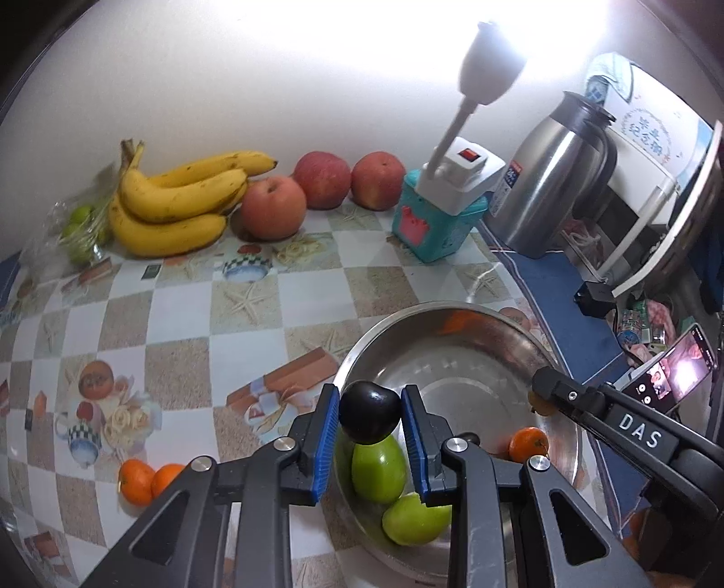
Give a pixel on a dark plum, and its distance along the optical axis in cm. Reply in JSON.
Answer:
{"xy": [369, 414], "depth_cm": 11.0}

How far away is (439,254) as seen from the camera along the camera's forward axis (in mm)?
307

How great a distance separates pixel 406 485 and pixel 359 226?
28.2 centimetres

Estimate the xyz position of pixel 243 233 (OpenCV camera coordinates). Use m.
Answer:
(-0.143, -0.099, 0.288)

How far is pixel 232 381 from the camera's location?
0.195 m

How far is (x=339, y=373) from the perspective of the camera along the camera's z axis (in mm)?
188

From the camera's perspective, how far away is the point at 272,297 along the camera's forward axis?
0.244 metres

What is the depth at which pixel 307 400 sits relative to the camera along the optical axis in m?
0.202

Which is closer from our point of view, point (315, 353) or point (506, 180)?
point (315, 353)

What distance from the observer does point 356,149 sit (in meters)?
0.354

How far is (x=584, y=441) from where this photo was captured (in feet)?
0.713

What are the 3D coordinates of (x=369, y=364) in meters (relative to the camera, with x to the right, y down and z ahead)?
(0.002, 0.034, 0.208)

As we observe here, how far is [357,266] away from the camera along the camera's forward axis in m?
0.286

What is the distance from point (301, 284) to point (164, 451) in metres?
0.194

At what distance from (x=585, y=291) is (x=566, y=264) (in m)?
0.095

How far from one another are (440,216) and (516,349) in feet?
0.497

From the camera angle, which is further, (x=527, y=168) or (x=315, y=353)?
(x=527, y=168)

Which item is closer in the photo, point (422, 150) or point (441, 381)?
point (441, 381)
